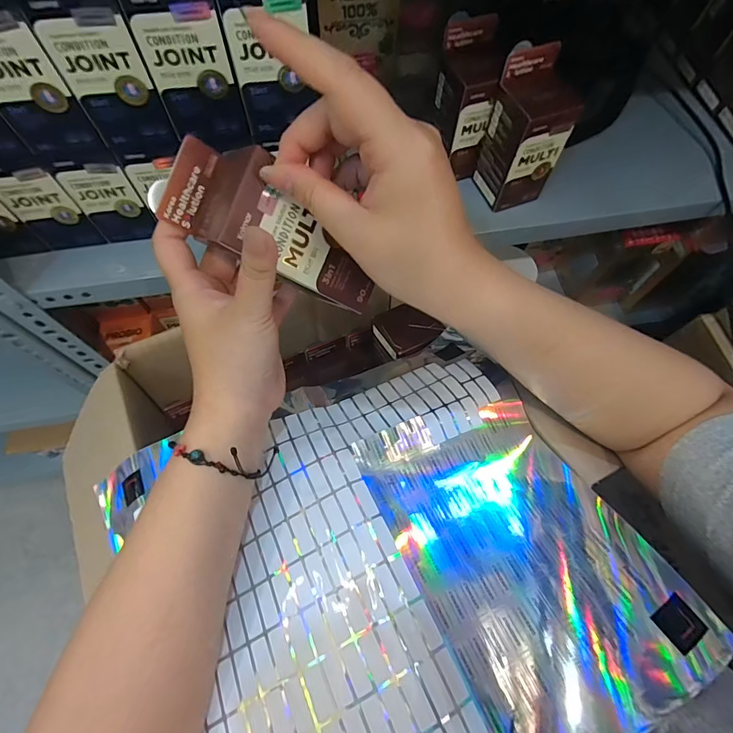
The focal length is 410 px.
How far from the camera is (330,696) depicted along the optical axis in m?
0.225

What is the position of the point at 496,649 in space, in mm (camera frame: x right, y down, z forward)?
(77, 167, 242)

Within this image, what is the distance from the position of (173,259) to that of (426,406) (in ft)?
0.679

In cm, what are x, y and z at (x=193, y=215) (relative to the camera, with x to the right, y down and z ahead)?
(-11.2, -9.8, 26.5)

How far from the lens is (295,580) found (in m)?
0.257

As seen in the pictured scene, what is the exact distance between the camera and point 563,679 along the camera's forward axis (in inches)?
9.16

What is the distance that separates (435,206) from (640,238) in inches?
24.04

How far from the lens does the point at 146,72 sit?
29.9 cm

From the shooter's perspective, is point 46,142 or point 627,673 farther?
point 46,142

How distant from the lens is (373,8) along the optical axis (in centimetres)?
46.0

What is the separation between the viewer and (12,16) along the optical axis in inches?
10.13

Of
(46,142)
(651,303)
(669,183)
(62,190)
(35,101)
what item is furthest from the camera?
(651,303)

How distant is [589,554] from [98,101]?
48.4 centimetres

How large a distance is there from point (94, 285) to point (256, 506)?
0.321m

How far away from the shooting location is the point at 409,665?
0.748 feet

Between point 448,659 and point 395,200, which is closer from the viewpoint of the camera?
point 395,200

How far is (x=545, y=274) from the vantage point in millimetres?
846

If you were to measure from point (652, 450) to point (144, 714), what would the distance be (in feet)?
1.141

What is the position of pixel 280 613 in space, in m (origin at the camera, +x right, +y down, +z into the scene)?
(-0.052, 0.151, 0.251)

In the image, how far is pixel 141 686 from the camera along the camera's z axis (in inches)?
7.82

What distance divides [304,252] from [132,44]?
0.197 m

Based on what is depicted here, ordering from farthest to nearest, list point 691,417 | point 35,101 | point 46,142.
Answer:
point 46,142 > point 35,101 > point 691,417

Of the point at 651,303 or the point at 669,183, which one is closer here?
the point at 669,183
